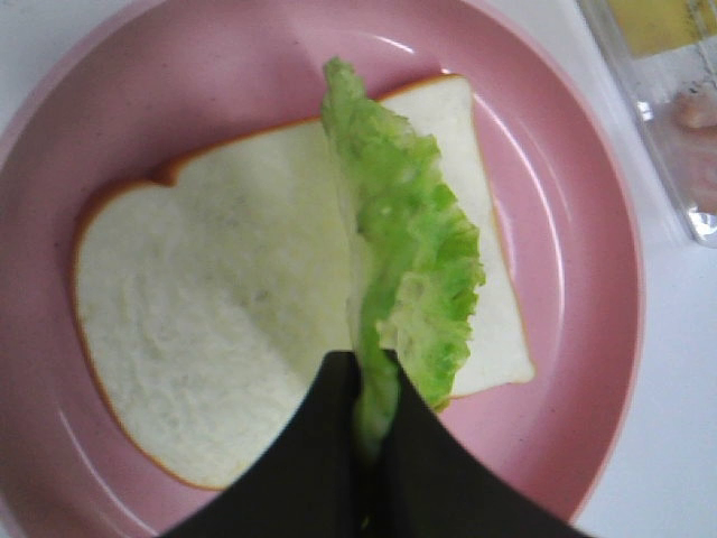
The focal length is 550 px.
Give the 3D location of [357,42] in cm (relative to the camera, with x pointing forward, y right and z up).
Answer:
(17.3, 0.0, 6.3)

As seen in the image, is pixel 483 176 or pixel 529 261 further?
pixel 529 261

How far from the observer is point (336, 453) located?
7.9 centimetres

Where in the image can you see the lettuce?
[403, 258]

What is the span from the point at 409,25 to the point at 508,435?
0.151 metres

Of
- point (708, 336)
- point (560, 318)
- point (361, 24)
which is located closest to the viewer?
point (361, 24)

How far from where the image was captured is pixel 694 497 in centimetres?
26.1

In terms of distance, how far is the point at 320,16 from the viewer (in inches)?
6.45

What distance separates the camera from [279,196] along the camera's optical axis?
15.4cm

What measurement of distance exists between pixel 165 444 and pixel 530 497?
0.437 feet

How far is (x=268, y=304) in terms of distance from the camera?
15.3 centimetres

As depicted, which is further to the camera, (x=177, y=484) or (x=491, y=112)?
(x=491, y=112)

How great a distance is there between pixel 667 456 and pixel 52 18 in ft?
0.959

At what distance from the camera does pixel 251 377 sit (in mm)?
152

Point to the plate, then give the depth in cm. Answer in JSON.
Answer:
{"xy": [560, 168], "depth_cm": 19.9}

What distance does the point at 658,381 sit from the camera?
249 millimetres

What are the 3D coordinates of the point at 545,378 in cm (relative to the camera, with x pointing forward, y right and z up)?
(21.5, 7.3, -5.2)

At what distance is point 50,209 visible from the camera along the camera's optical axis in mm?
141

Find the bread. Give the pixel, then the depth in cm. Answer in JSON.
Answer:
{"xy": [214, 337], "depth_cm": 14.8}
